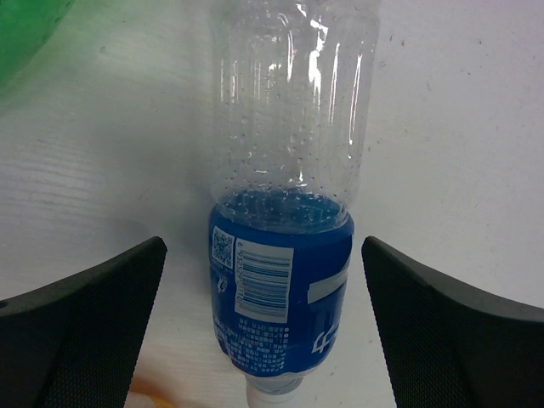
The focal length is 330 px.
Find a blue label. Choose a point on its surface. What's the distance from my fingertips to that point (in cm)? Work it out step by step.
Where the fingertips would meet: at (259, 261), depth ≈ 14.8 cm
Blue label: at (278, 284), depth ≈ 12.7 cm
Forward = object depth - fingertip depth = 12.7 - 14.8 = -2.1 cm
Right of the fingertips ≈ 0.9 cm
Down from the fingertips ≈ 0.5 cm
Total distance = √(forward² + right² + down²) = √((-2.1)² + 0.9² + 0.5²) = 2.3 cm
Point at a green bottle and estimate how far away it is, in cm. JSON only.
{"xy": [29, 21], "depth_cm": 10.9}
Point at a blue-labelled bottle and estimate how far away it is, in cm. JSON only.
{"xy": [293, 59], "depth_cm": 16.2}
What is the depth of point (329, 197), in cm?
19.1
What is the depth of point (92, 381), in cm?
9.5
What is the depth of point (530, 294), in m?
0.28
